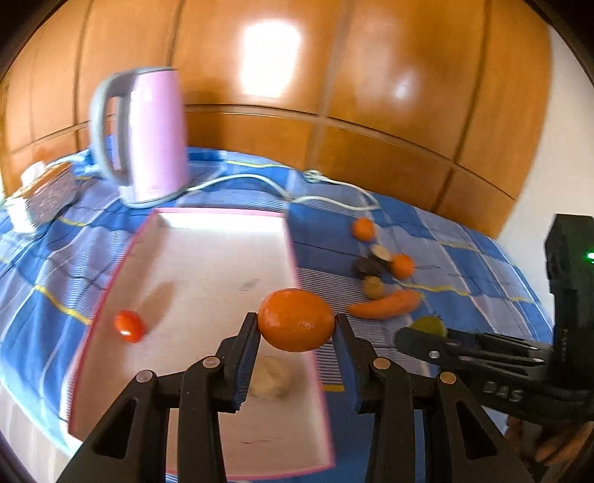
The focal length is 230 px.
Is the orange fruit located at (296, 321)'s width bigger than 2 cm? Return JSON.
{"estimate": true}
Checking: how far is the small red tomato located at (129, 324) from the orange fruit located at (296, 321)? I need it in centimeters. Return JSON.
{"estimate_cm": 14.9}
